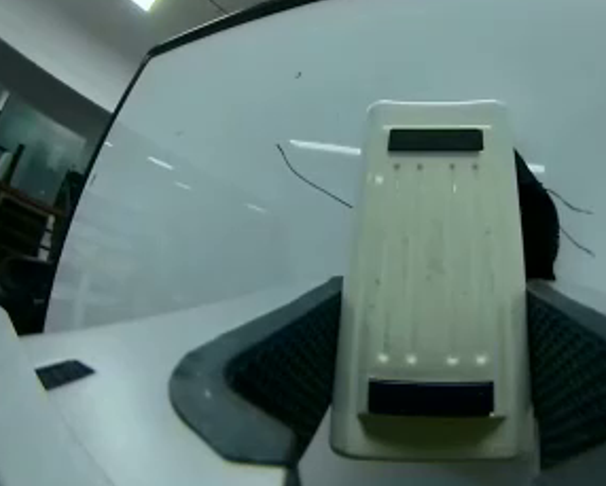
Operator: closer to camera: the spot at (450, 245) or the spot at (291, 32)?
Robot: That would be the spot at (450, 245).
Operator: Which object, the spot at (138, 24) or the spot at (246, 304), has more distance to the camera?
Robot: The spot at (138, 24) is more distant.
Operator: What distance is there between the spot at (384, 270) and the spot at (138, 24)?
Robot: ~183.0 inches
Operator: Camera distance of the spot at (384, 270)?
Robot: 3.8 inches.
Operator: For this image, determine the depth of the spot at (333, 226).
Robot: It's about 6.5 inches away.
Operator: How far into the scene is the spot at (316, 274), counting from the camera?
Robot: It's about 6.5 inches away.
